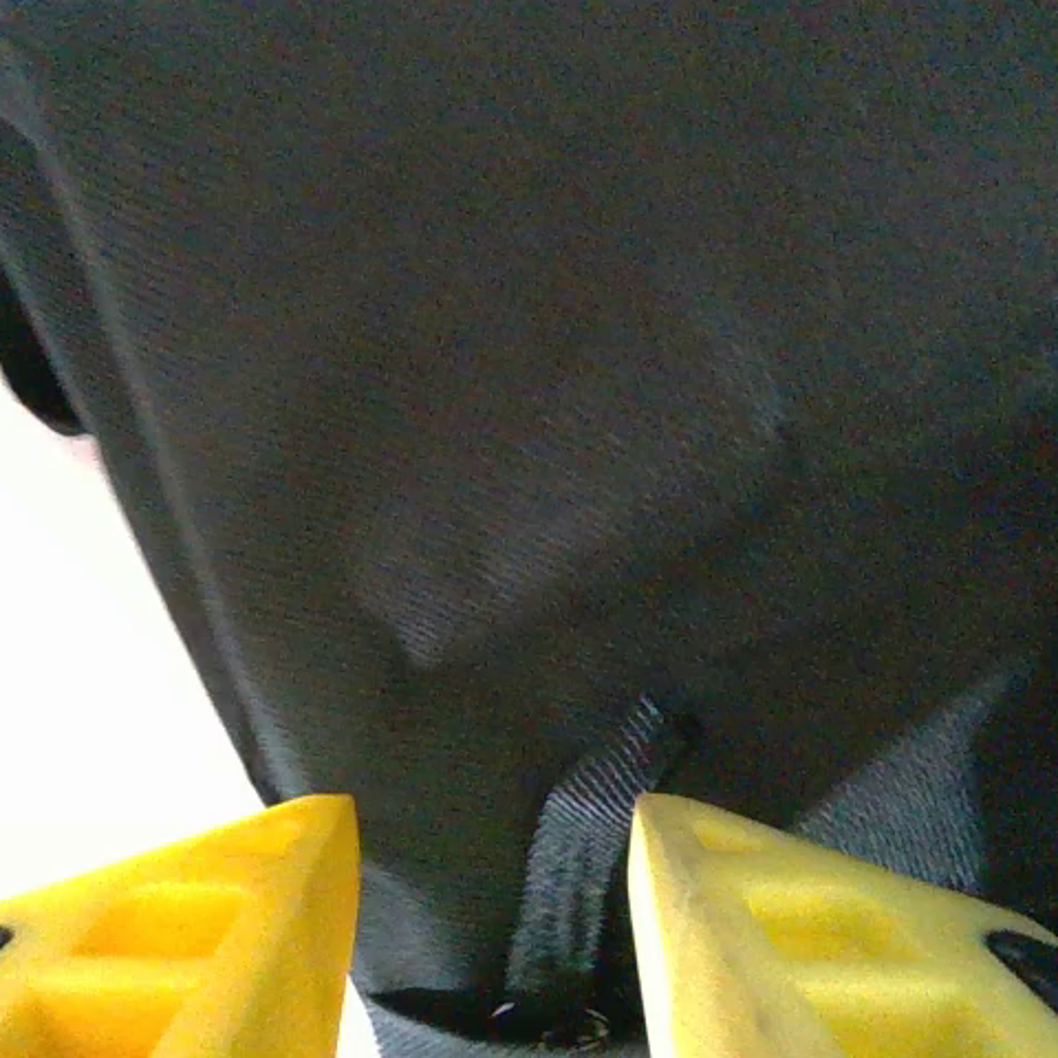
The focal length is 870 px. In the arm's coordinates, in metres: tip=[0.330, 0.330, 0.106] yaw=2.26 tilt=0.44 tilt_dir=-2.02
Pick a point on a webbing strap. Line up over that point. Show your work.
Webbing strap: pixel (587, 849)
Spot straight below the gripper: (512, 801)
Error right in the picture ≈ 0.009 m
Error up in the picture ≈ -0.005 m
Picture right, in the arm's axes = (cos(yaw), sin(yaw)) = (cos(2.26), sin(2.26)) = (-0.636, 0.772)
Picture up, in the arm's axes = (-sin(yaw), cos(yaw)) = (-0.772, -0.636)
Move = error right × picture right + error up × picture up = 0.009 × (-0.636, 0.772) + (-0.005) × (-0.772, -0.636) = (-0.002, 0.010) m
Target = tip + move = (0.330, 0.330) + (-0.002, 0.010) = (0.328, 0.340) m
Length of the move = √((-0.002)² + 0.010²) = 0.010 m
Lined up already (within 0.02 m)? 0.010 < 0.02, so yes
